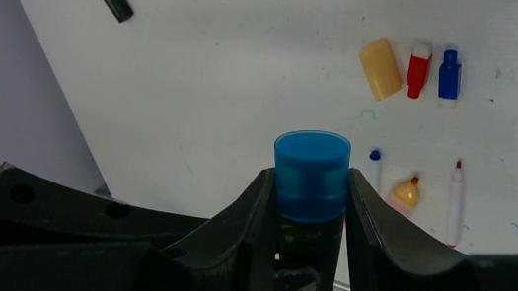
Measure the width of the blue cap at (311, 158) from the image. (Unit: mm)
approximately 24 mm
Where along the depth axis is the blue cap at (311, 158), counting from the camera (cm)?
approximately 12.7 cm
